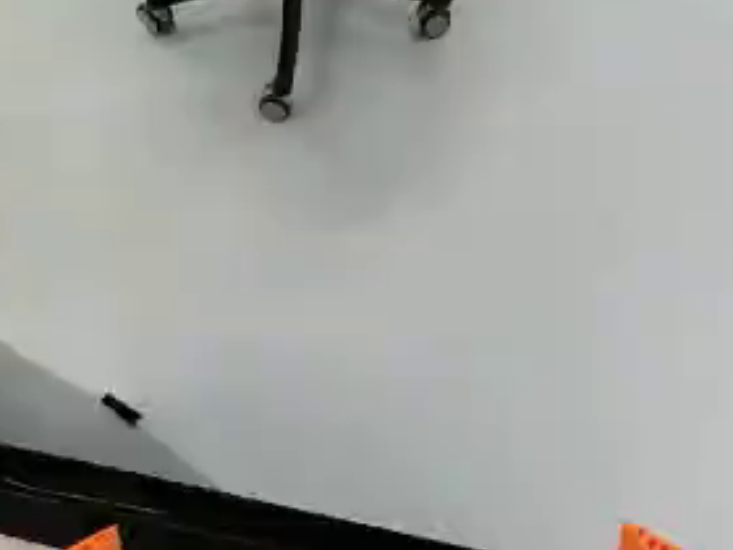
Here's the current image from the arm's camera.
What's the z-distance of the spot at pixel x=642, y=229 from the camera?
It's roughly 1.21 metres from the lens.
Determine whether the spot at pixel x=553, y=129 is positioned at a distance of less than 3 metres from the camera. Write 1 for yes and 0 for no.
1
How much extra depth does the spot at pixel x=69, y=30 have over the spot at pixel x=532, y=106?
Close to 0.23 metres.
Determine the distance from the spot at pixel x=299, y=260 to the spot at pixel x=181, y=22.
0.68 metres
